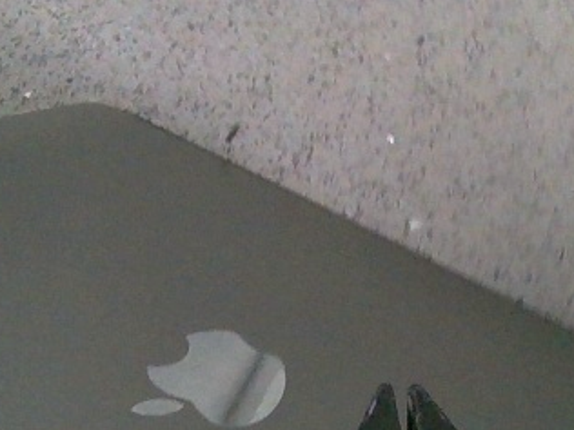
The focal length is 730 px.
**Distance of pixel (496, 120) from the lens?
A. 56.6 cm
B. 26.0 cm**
B

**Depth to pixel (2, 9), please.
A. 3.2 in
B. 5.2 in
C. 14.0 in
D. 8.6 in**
C

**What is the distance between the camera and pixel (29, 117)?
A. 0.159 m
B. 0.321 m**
B

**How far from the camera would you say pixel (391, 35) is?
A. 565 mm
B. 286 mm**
B

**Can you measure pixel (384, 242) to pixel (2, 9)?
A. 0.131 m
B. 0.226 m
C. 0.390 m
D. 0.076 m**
B

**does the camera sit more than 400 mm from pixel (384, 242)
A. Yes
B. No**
B

